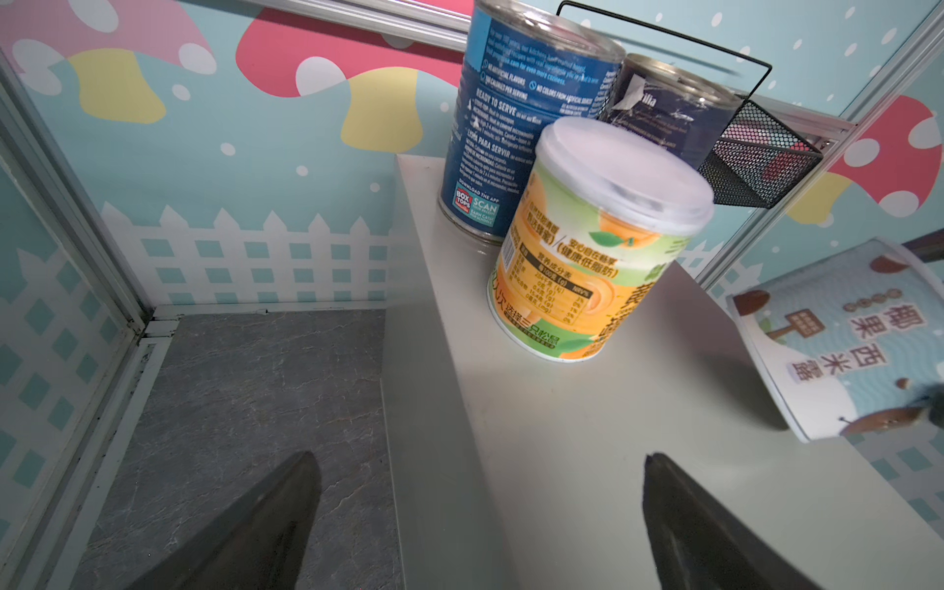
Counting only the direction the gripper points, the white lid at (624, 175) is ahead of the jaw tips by 6.2 centimetres.
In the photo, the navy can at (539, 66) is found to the right of the gripper.
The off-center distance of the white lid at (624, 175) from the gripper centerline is 5.5 centimetres right.
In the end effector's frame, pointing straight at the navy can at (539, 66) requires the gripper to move up.
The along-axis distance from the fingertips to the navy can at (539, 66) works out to 11.9 centimetres.
